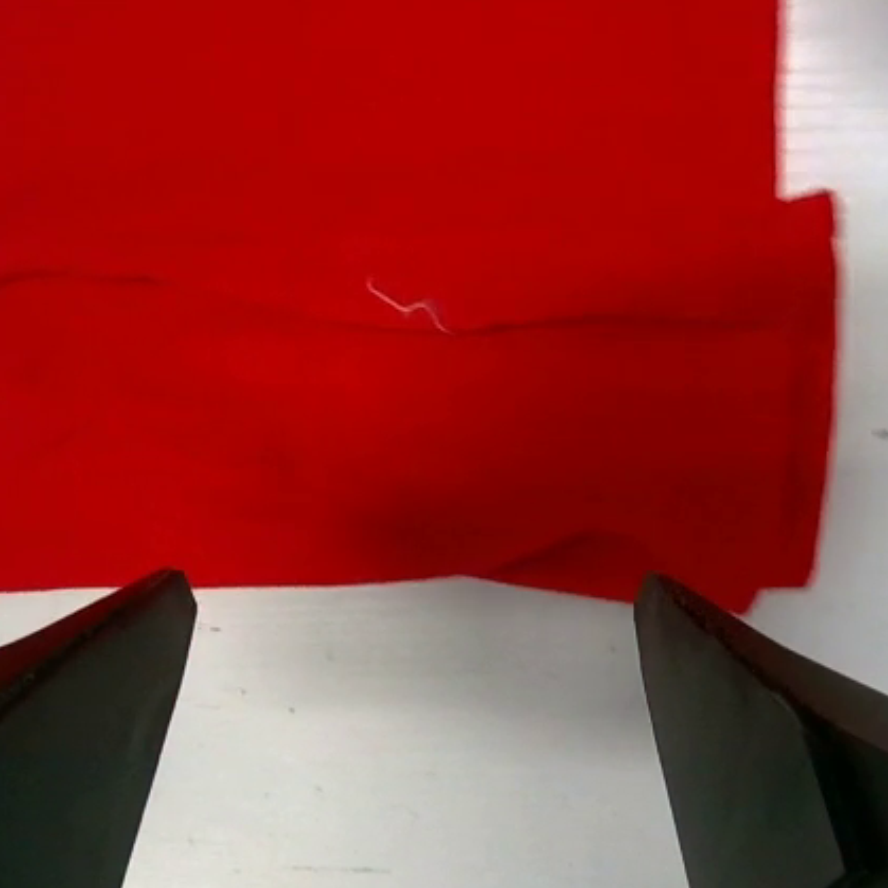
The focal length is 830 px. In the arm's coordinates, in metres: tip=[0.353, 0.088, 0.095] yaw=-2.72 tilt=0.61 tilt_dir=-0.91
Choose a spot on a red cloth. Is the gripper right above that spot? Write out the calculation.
Red cloth: at (104, 229)
Where the gripper would land: (475, 474)
Error right in the image ≈ -0.099 m
Error up in the image ≈ 0.064 m
Image right, in the arm's axes = (cos(yaw), sin(yaw)) = (cos(-2.72), sin(-2.72)) = (-0.912, -0.409)
Image up, in the arm's axes = (-sin(yaw), cos(yaw)) = (0.409, -0.912)
Move = error right × image right + error up × image up = -0.099 × (-0.912, -0.409) + 0.064 × (0.409, -0.912) = (0.116, -0.018) m
New position = tip + move = (0.353, 0.088) + (0.116, -0.018) = (0.469, 0.070) m
Distance to move = √(0.116² + (-0.018)²) = 0.117 m
Lined up (within 0.02 m)? 0.117 ≥ 0.02, so no
